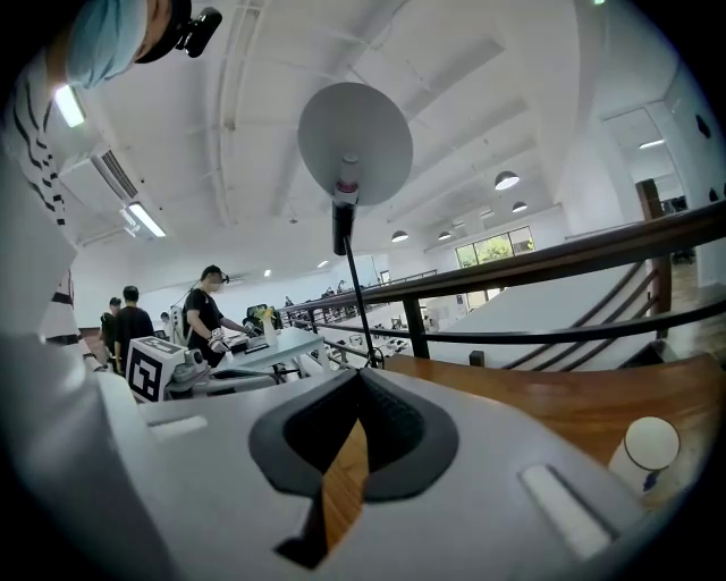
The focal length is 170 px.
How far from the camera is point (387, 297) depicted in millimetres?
839

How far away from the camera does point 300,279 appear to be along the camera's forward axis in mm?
6616

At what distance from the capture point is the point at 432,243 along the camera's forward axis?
23.641ft

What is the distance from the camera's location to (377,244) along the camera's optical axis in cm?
656.0

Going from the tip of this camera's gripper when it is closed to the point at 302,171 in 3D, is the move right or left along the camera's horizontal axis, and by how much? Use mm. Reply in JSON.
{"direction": "left", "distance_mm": 1274}

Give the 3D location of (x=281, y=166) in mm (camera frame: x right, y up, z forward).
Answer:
(-1622, 2518, 3006)

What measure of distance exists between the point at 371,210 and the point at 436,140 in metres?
3.186

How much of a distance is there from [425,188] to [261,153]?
4917mm

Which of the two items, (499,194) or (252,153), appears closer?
(252,153)

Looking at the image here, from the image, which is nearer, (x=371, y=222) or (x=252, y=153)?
(x=252, y=153)

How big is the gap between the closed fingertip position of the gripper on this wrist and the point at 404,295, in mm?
660

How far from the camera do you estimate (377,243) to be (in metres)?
6.554

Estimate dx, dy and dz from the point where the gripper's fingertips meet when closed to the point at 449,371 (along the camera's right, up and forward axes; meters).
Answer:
(0.305, -0.230, 0.385)

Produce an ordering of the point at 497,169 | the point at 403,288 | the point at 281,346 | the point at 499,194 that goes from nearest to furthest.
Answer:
1. the point at 403,288
2. the point at 281,346
3. the point at 497,169
4. the point at 499,194

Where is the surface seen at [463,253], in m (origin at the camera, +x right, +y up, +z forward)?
(4.686, 1.444, 6.944)

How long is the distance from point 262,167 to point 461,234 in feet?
24.362

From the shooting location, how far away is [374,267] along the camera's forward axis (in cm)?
676.0

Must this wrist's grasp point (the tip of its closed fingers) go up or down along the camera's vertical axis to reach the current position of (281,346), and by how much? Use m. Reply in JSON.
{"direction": "down", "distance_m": 0.470}

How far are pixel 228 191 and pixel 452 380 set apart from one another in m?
4.742

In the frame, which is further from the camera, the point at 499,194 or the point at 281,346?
the point at 499,194

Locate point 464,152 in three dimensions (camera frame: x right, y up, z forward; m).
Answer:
(2.718, 3.433, 3.341)

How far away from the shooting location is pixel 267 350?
132.1 cm

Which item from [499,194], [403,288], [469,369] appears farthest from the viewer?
[499,194]

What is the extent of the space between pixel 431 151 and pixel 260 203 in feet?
15.216

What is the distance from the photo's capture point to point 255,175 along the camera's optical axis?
2.959 m

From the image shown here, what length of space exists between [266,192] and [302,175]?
1.035 m

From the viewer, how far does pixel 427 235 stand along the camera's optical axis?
7271 mm
